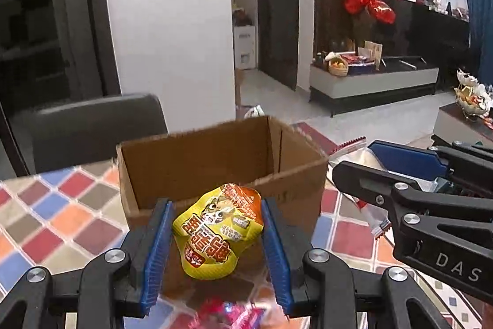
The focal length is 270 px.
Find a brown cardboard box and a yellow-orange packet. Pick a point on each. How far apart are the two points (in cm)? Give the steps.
Brown cardboard box: at (262, 153), depth ≈ 43.6 cm
Yellow-orange packet: at (225, 221), depth ≈ 10.9 cm
Difference across the image ≈ 7.2 cm
Depth difference = 43.6 − 10.9 = 32.7 cm
Total distance = √(difference across the image² + depth difference²) = √(7.2² + 32.7²) = 33.5 cm
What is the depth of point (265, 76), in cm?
336.0
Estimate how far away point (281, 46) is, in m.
2.995
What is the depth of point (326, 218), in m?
0.406
